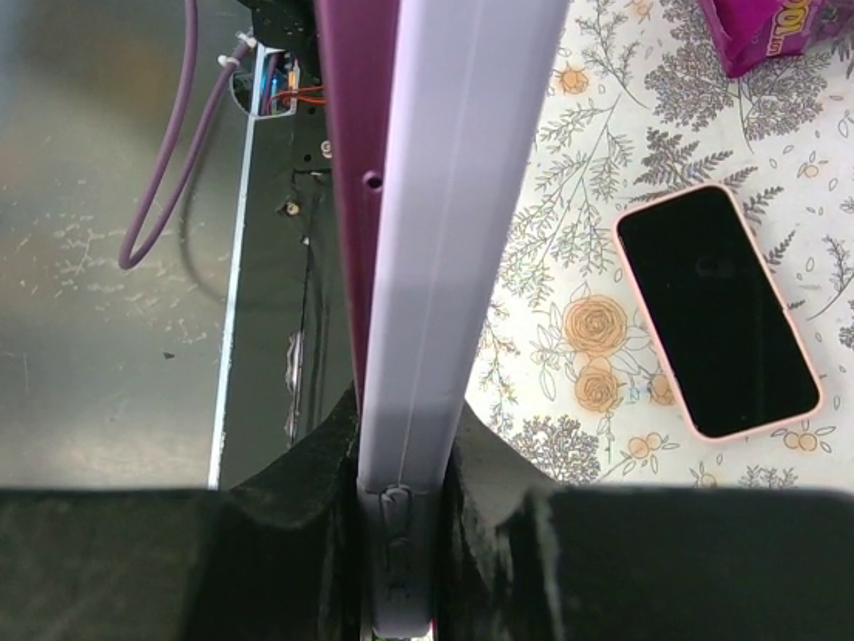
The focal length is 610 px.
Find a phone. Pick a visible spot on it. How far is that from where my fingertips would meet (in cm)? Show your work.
Where the fingertips would meet: at (400, 388), depth ≈ 14.9 cm
Phone: at (732, 356), depth ≈ 35.0 cm
Ahead = object depth - fingertip depth = 35.0 - 14.9 = 20.1 cm
Right of the fingertips ≈ 19.1 cm
Down from the fingertips ≈ 0.8 cm
Total distance = √(ahead² + right² + down²) = √(20.1² + 19.1² + 0.8²) = 27.7 cm
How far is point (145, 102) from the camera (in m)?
0.54
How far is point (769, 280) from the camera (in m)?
0.35
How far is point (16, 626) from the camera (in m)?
0.03
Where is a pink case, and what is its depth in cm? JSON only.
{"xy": [664, 360], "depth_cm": 36.2}
